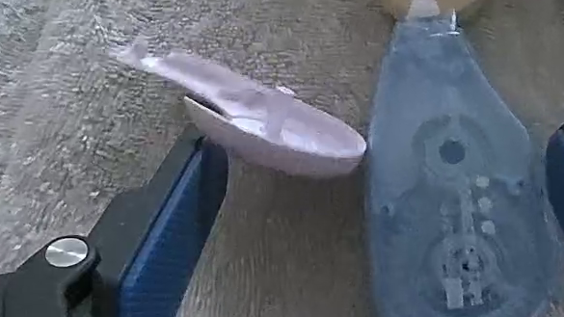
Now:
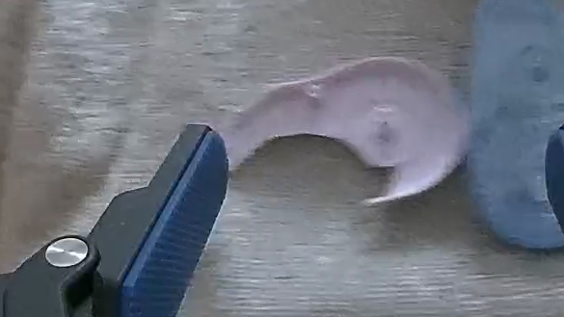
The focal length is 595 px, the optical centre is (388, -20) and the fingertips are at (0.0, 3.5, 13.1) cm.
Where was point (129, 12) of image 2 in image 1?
[23, 35]
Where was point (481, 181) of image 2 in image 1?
[386, 278]
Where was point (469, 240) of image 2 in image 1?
out of view
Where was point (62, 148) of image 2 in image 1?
out of view
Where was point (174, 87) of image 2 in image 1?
[45, 128]
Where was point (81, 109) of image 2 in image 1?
out of view
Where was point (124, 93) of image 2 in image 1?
[7, 126]
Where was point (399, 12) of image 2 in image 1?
[304, 54]
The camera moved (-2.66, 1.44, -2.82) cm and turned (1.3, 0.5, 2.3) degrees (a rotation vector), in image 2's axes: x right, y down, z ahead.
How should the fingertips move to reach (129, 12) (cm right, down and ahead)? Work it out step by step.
Match in image 1: (23, 35)
Lens distortion: too large to triangulate
Estimated depth: about 17.5 cm
Right of the camera: about -8.2 cm
Down from the camera: about 1.0 cm
From the fingertips = (right, down, depth) - fingertips = (-8.2, 1.0, 17.5) - (0.0, 3.5, 13.1) = (-8.2, -2.5, 4.4) cm
If I closed now, would that point be between the fingertips? no
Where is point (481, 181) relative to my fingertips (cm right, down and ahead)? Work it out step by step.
Match in image 1: (386, 278)
Lens distortion: too large to triangulate
Estimated depth: about 14.4 cm
Right of the camera: about 2.4 cm
Down from the camera: about 5.1 cm
From the fingertips = (right, down, depth) - fingertips = (2.4, 5.1, 14.4) - (0.0, 3.5, 13.1) = (2.4, 1.6, 1.3) cm
If I closed now, would that point be between the fingertips? no
